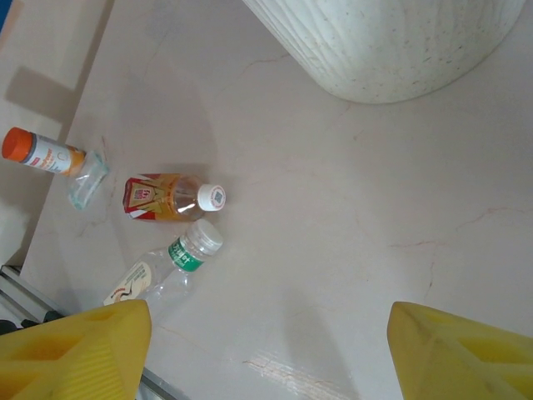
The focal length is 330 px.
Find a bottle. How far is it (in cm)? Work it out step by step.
Location: (154, 196)
Endpoints: (173, 219), (175, 173)
Apparent size = sqrt((175 - 173)^2 + (219 - 173)^2) = 46 px
Physical size ≈ 5.4 cm
Distance from the camera = focal length * physical size / apparent size = 330 * 5.4 / 46 = 38.7 cm
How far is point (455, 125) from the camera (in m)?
0.286
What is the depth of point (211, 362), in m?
0.356
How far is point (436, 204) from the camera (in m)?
0.280
